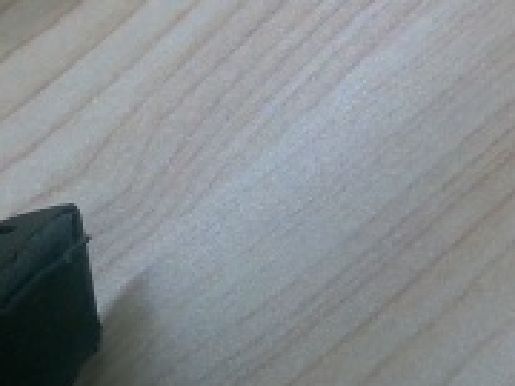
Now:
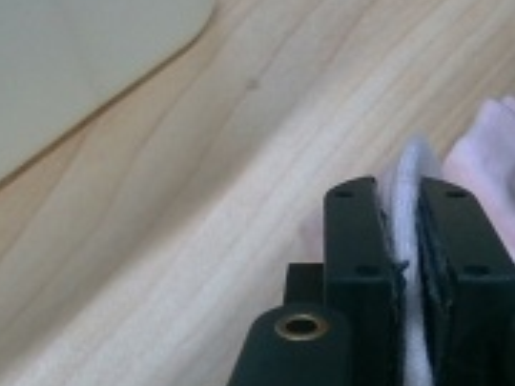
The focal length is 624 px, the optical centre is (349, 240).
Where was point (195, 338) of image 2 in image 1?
out of view
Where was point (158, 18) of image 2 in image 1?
out of view
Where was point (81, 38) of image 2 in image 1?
out of view
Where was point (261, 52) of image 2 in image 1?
out of view
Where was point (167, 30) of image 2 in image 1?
out of view
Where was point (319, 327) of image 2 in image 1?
on the gripper
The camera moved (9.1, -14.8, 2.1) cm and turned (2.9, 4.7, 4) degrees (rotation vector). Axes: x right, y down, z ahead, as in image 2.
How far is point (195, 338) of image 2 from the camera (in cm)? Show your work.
Match in image 1: out of view, so can't triangulate
Depth: about 14.6 cm
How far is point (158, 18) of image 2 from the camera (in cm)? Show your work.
Match in image 1: out of view, so can't triangulate
Depth: about 16.5 cm
